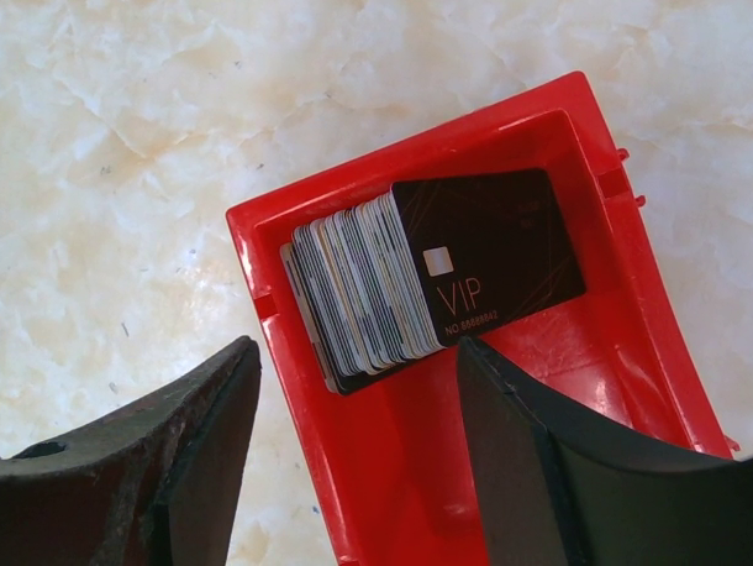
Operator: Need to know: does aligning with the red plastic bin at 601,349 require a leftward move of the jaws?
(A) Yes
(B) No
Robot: (B)
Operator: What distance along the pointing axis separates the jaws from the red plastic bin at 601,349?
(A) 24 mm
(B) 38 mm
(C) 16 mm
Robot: (B)
